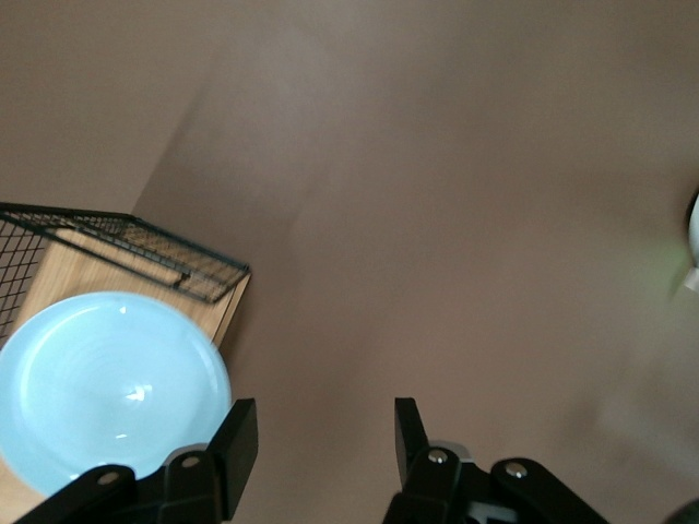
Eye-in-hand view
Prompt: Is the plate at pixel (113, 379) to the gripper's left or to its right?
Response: left

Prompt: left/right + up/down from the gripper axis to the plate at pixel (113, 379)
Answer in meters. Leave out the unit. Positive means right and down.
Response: (-0.18, 0.05)

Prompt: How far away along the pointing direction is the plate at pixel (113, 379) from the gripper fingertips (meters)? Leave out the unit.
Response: 0.17

